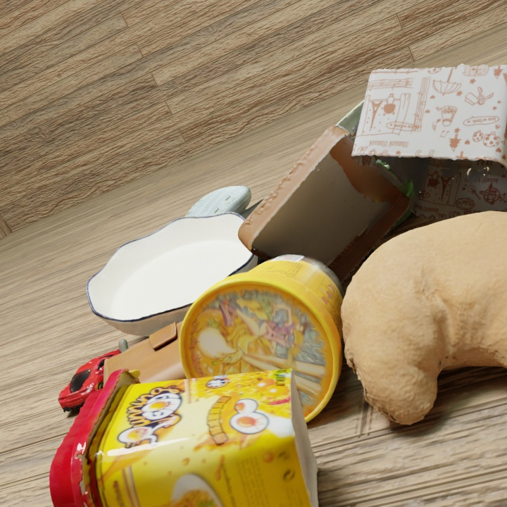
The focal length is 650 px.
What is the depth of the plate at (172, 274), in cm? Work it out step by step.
Opposite edges: (86, 295), (244, 219)
Real size across the line of sight ≈ 20.1 cm
Size in pixels = √((244 - 86)² + (295 - 219)²) = 175 px
Depth = focal length × real size / size in pixels = 650 × 20.1 / 175 = 74.7 cm
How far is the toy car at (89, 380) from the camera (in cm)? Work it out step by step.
Opposite edges: (111, 351), (66, 411)
Real size across the line of sight ≈ 8.2 cm
Size in pixels = √((111 - 66)² + (411 - 351)²) = 75 px
Depth = focal length × real size / size in pixels = 650 × 8.2 / 75 = 71.1 cm
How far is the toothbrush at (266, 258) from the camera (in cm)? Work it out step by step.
Opposite edges: (252, 252), (374, 250)
Real size across the line of sight ≈ 14.4 cm
Size in pixels = √((374 - 252)² + (252 - 250)²) = 122 px
Depth = focal length × real size / size in pixels = 650 × 14.4 / 122 = 76.7 cm
